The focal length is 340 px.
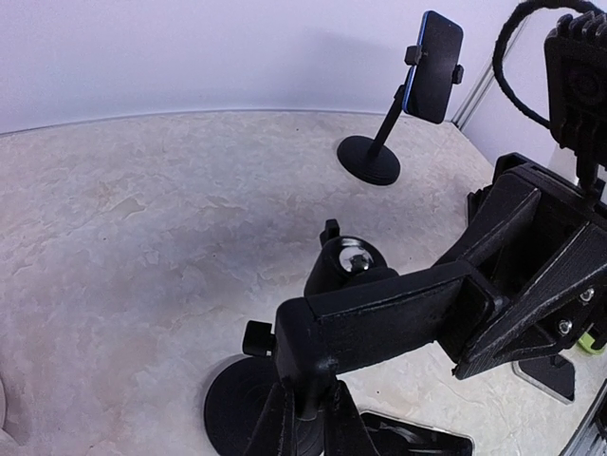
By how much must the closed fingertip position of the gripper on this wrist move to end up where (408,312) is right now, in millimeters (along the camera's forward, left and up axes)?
(3, -30, 25)

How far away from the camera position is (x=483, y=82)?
749 mm

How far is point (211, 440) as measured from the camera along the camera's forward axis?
234 millimetres

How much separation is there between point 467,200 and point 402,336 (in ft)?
1.825

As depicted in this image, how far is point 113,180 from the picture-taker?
38.0 cm

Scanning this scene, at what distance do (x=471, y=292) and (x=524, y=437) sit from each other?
1.260 feet

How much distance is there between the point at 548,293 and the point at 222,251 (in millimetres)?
323

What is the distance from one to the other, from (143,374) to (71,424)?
0.085 meters

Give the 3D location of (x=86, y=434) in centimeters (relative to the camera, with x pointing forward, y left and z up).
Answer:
(20.3, 18.4, -17.3)

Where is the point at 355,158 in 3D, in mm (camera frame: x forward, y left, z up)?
(532, -82, 114)

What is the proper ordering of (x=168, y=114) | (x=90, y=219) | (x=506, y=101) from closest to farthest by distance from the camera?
(x=90, y=219), (x=168, y=114), (x=506, y=101)

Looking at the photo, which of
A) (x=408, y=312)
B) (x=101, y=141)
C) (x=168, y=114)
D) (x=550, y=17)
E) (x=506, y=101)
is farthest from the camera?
(x=506, y=101)

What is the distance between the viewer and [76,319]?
0.262m

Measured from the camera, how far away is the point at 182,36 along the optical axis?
42.5 cm

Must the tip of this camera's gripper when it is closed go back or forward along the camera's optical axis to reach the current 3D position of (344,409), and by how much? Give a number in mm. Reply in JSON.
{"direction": "back", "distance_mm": 20}

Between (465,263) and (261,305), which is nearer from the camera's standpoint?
(465,263)

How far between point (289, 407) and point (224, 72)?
0.539 meters

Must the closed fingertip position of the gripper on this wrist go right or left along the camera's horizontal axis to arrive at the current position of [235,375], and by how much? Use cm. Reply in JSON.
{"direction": "left", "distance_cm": 6.3}

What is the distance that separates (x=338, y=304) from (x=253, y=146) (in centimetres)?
44.1

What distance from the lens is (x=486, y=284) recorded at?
0.101 metres

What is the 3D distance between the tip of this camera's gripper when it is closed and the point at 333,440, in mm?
31

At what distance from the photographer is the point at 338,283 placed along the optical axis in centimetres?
11.7

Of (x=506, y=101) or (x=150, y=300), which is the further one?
(x=506, y=101)

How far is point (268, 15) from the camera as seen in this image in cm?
45.3

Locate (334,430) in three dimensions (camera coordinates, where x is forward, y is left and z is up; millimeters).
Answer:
(67, -7, -46)

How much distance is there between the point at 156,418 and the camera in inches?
9.24

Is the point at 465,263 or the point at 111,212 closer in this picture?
the point at 465,263
